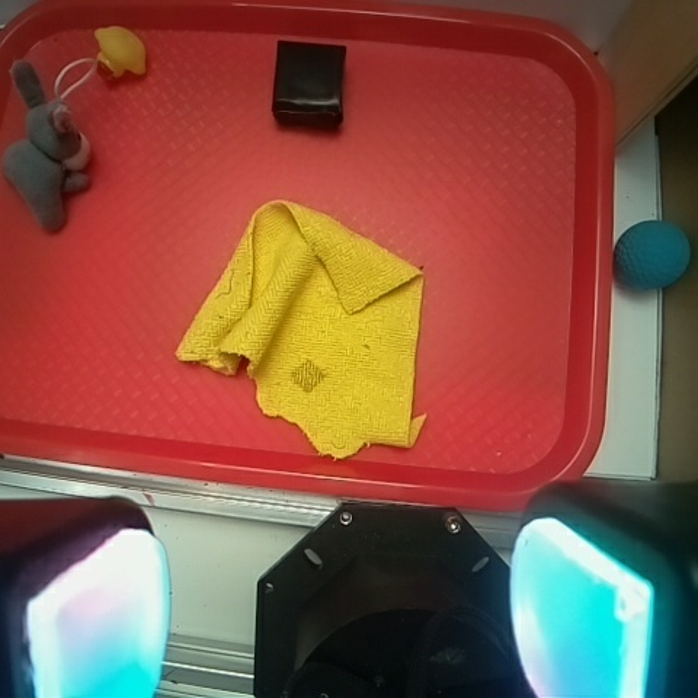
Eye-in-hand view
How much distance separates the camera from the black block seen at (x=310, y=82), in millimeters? Close to 290 mm.
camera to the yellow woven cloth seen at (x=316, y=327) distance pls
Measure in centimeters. That's 29.5 cm.
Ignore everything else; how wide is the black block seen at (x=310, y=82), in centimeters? 4.2 cm
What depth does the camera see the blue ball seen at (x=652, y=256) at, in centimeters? It's roughly 28.2 cm from the lens.
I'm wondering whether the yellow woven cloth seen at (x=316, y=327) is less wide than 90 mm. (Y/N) N
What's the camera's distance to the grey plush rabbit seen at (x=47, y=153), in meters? Roughly 0.278 m.
